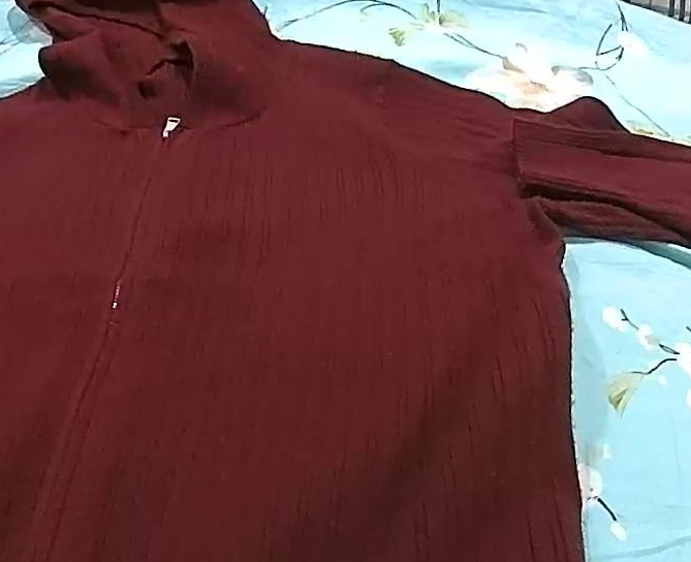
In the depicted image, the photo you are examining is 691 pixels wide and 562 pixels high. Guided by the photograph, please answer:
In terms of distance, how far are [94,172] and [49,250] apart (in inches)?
3.30

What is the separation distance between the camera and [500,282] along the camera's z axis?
0.313 m

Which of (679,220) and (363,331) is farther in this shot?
(679,220)

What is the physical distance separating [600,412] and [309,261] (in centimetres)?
16.4

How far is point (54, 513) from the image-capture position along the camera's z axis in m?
0.214

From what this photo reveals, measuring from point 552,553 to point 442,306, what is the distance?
134 mm

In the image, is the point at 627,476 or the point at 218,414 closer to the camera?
the point at 627,476

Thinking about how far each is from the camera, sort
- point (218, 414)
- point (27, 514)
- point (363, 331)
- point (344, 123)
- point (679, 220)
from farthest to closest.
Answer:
point (344, 123)
point (679, 220)
point (363, 331)
point (218, 414)
point (27, 514)

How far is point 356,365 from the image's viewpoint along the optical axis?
0.277 m

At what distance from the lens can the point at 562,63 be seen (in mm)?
510

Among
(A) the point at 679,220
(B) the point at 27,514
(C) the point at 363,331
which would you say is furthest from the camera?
(A) the point at 679,220

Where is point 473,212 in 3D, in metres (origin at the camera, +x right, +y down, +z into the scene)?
(0.074, -0.041, 0.363)

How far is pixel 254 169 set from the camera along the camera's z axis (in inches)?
15.84

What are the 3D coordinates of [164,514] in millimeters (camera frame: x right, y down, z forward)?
(-67, 87, 219)

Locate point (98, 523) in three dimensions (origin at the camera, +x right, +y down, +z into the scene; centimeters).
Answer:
(-9.2, 9.0, 21.4)

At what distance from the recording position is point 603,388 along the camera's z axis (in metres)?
0.261

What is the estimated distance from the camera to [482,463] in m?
0.231

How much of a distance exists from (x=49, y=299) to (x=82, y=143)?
169mm

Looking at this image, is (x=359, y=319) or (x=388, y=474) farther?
(x=359, y=319)

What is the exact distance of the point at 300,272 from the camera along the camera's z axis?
326 mm

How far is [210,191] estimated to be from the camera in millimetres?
385

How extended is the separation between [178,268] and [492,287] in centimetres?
16.1

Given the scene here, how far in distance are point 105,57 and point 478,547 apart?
448 mm
